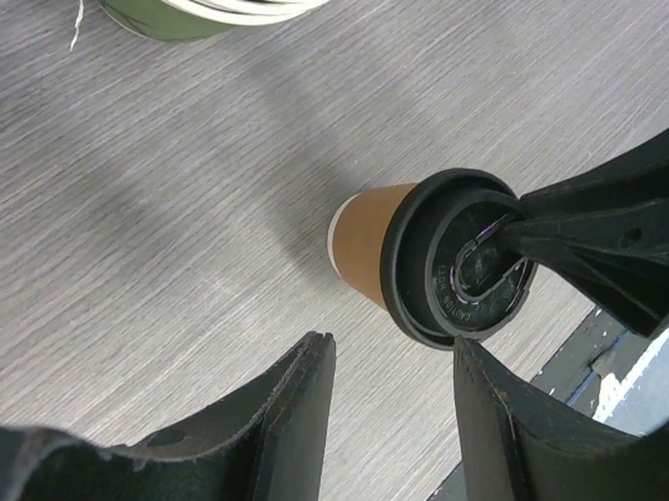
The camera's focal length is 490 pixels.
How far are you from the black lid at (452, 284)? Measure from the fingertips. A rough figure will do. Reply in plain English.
The gap is 0.08 m.
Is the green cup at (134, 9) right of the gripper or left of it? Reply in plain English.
I'd say left.
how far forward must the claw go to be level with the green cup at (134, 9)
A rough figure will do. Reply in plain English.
I'd say 0.10 m.
